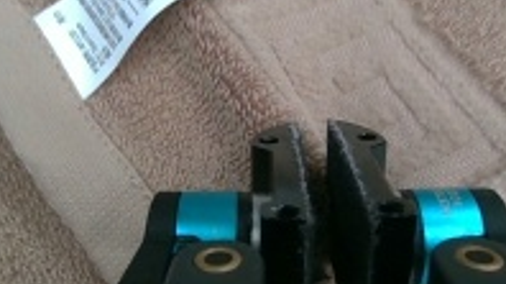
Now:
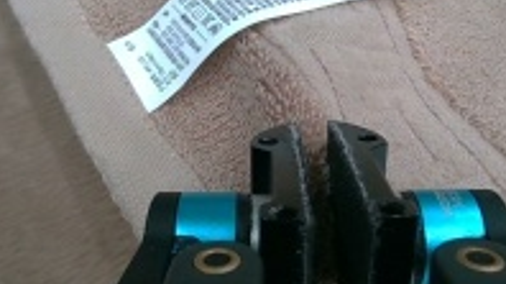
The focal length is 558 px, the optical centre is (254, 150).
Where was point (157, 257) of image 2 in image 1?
on the gripper
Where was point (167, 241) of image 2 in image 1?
on the gripper
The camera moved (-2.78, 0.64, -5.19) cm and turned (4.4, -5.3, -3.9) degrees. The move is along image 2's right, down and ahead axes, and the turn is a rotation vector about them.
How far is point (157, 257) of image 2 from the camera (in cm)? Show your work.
Match in image 1: it moves with the camera, so can't triangulate
Estimated depth ≈ 7.8 cm
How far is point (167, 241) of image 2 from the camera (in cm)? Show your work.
Match in image 1: it moves with the camera, so can't triangulate
Estimated depth ≈ 8.0 cm
